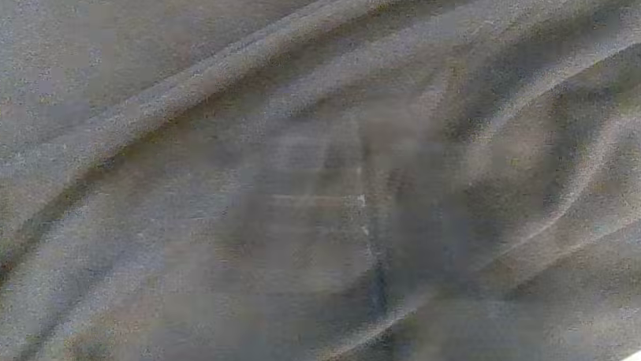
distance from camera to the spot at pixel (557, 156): 164 mm
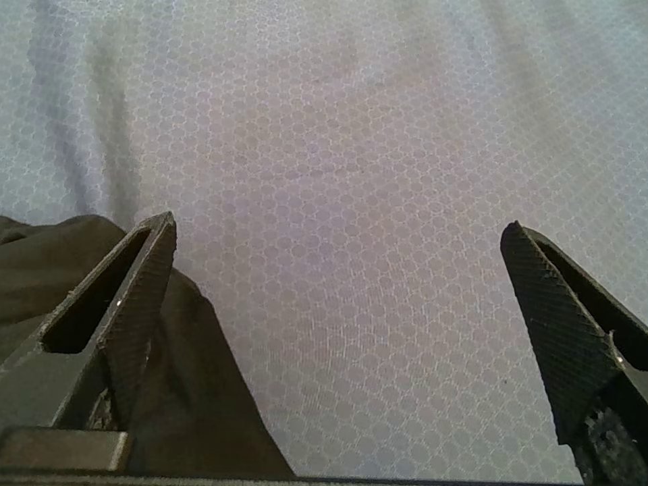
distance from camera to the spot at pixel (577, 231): 231 mm
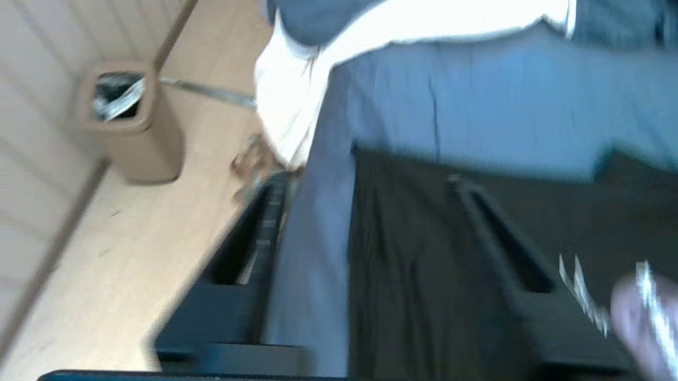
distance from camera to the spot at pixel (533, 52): 624 mm
